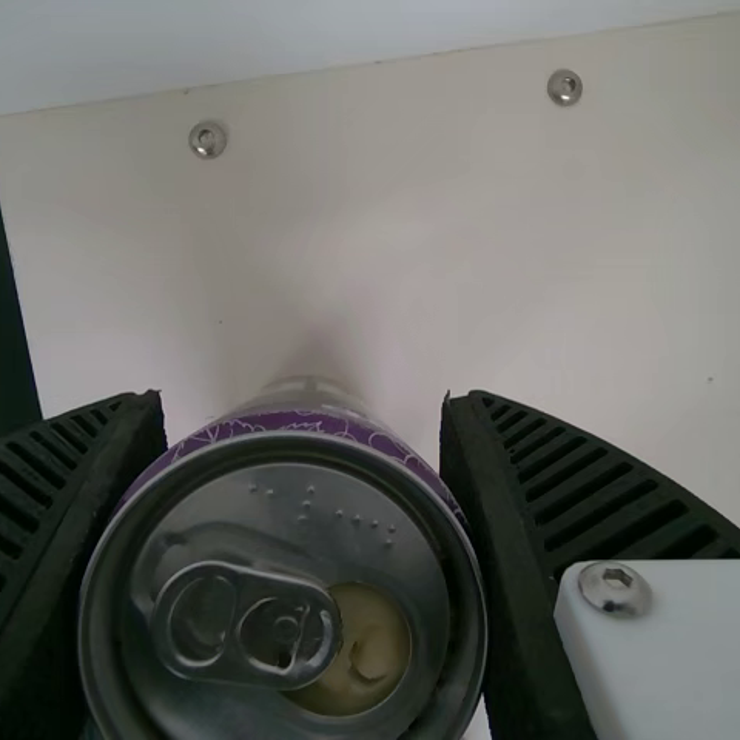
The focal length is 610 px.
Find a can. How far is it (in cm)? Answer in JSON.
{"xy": [282, 586], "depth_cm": 7.5}
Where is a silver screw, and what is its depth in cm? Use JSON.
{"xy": [612, 586], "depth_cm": 6.4}
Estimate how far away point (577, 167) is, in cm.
23.6
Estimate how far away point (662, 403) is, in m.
0.241
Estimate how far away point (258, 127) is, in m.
0.227
